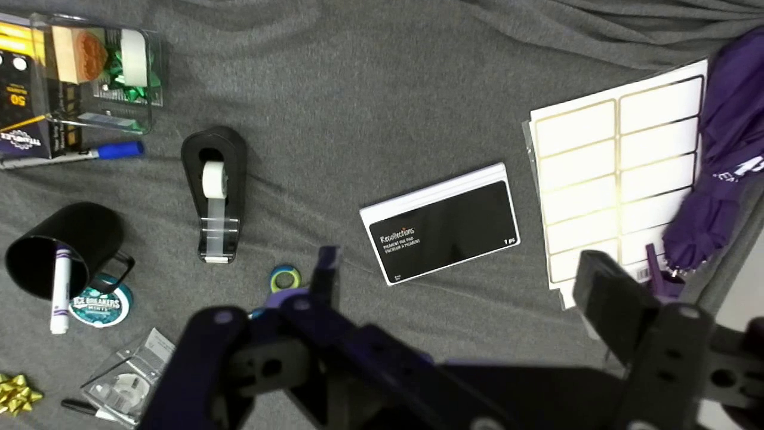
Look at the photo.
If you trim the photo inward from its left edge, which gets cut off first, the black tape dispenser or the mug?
The mug.
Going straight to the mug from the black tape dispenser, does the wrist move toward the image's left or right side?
Left.
